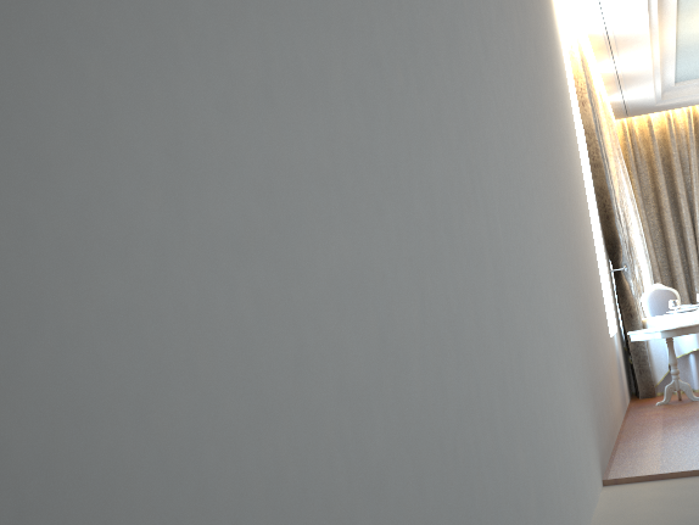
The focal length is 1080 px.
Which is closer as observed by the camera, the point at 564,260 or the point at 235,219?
the point at 235,219

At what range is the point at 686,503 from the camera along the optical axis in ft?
19.8

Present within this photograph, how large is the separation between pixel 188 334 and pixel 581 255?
729cm

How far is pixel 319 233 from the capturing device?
2.08 meters

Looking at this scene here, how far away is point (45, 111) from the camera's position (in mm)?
1201

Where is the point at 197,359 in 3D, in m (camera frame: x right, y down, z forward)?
(-0.20, 0.13, 1.48)

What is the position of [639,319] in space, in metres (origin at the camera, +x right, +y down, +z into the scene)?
(3.25, 0.64, 12.01)

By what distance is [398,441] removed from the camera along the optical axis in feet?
7.87

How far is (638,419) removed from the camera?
997cm

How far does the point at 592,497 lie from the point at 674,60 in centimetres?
997

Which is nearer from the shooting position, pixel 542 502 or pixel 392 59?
pixel 392 59

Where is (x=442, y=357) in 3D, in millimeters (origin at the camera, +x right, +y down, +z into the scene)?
(255, 258, 2964)

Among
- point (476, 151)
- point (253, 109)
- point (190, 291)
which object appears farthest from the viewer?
point (476, 151)

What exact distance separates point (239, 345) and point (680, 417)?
28.6 ft

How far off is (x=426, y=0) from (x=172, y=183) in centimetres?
230

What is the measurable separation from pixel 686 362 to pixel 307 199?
1056cm

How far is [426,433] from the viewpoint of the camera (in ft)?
8.72

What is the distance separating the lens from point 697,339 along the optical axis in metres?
11.6

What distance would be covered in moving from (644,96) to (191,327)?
15.6m

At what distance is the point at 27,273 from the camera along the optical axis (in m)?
1.13

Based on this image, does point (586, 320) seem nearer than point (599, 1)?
Yes

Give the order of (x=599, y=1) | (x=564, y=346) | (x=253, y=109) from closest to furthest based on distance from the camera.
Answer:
(x=253, y=109) → (x=564, y=346) → (x=599, y=1)

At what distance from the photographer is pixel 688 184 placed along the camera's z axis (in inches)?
699
